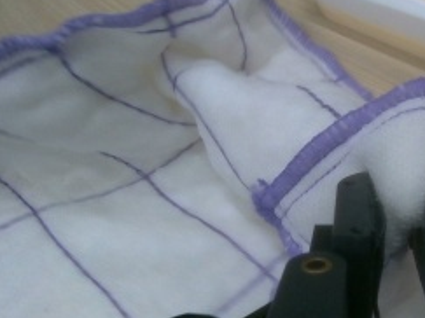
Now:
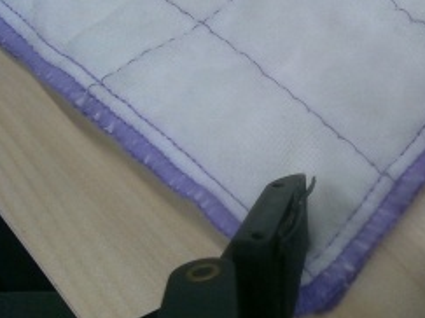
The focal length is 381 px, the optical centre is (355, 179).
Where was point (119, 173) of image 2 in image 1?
out of view
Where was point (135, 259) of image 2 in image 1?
out of view
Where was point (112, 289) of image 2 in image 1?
out of view
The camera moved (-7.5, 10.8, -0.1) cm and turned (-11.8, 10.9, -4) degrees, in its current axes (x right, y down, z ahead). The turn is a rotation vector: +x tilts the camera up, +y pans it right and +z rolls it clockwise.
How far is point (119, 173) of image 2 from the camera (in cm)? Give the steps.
In image 1: out of view, so can't triangulate
Depth: about 12.8 cm
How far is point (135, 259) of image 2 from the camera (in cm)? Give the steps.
In image 1: out of view, so can't triangulate
Depth: about 11.9 cm
